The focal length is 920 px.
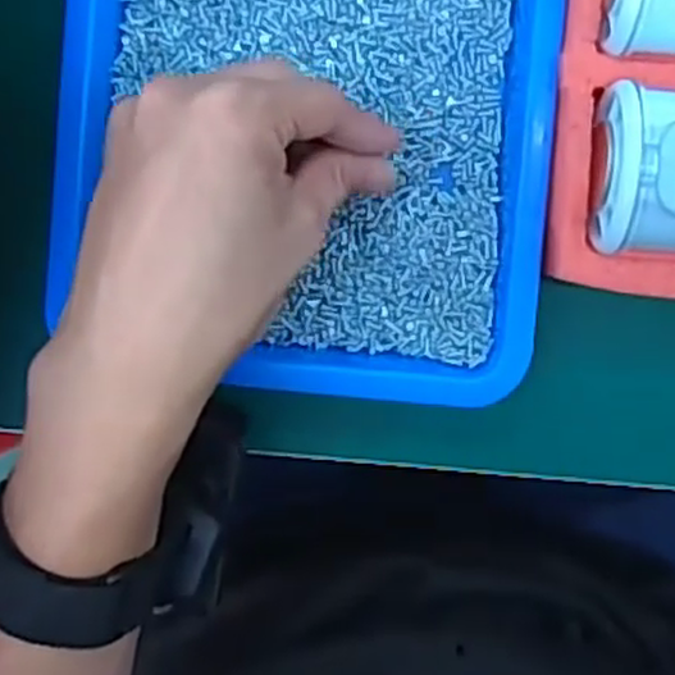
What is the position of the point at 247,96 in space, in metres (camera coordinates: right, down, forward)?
(-0.025, -0.067, 0.245)

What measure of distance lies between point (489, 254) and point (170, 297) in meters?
0.129

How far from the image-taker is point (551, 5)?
303mm

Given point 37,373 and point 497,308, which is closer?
point 37,373

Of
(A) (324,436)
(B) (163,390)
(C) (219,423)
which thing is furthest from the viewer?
(A) (324,436)

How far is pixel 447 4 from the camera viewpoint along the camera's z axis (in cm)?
32.3

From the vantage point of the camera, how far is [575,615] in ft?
1.349

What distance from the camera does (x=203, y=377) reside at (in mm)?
261

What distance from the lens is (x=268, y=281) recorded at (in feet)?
0.863

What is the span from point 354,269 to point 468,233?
4.4 cm

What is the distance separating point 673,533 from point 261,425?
301 mm

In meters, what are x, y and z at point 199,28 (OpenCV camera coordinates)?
(-0.051, -0.115, 0.329)

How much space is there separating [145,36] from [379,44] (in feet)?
0.286

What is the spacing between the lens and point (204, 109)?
0.806 ft

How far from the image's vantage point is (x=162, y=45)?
1.082 ft

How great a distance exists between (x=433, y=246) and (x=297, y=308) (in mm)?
54

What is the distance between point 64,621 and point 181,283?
0.102m

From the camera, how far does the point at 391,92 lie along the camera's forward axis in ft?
1.080

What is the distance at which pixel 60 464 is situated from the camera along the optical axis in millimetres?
267

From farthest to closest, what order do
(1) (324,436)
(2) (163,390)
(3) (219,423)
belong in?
(1) (324,436), (3) (219,423), (2) (163,390)

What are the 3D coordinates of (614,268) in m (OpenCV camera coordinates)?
(0.091, -0.024, 0.299)

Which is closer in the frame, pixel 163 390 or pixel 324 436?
pixel 163 390

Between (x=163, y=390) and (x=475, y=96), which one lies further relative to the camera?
(x=475, y=96)
